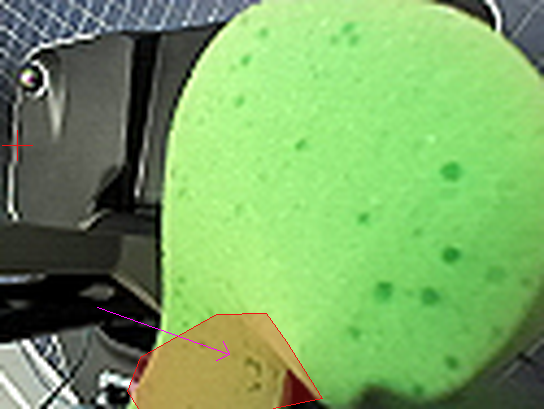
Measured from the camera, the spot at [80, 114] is 53 centimeters away.
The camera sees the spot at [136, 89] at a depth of 50 centimeters.
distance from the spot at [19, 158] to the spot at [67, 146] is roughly 10 centimeters
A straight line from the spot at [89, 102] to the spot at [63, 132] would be 6 centimeters long.
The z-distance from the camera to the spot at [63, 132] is 54 centimeters.
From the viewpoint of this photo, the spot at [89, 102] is 52 centimeters away.
